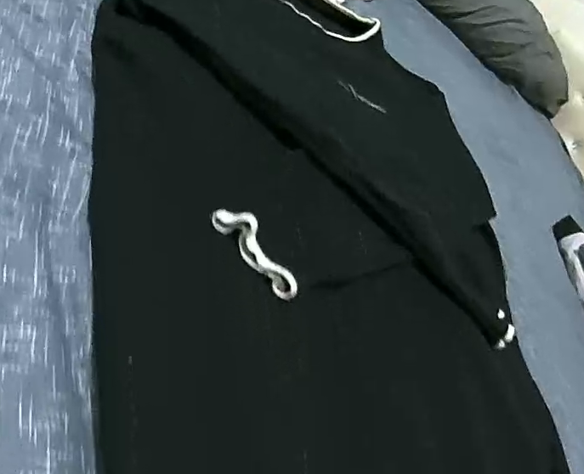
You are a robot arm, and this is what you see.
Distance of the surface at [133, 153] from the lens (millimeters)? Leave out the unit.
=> 264
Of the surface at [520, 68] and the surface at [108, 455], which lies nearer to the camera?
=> surface at [108, 455]
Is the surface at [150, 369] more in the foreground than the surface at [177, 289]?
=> Yes
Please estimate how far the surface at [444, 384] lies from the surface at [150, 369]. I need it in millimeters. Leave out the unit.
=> 227
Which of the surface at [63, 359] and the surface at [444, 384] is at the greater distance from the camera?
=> surface at [444, 384]
